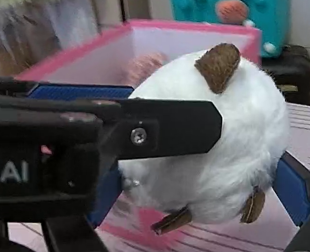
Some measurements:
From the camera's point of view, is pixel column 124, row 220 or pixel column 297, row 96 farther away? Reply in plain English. I'd go with pixel column 297, row 96.
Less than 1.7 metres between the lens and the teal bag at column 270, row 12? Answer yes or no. Yes.
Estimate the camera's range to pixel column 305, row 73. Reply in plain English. I'd estimate 0.908 metres.
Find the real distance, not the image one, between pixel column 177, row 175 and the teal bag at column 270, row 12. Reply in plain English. approx 0.866 metres
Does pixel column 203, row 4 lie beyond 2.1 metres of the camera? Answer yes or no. No.
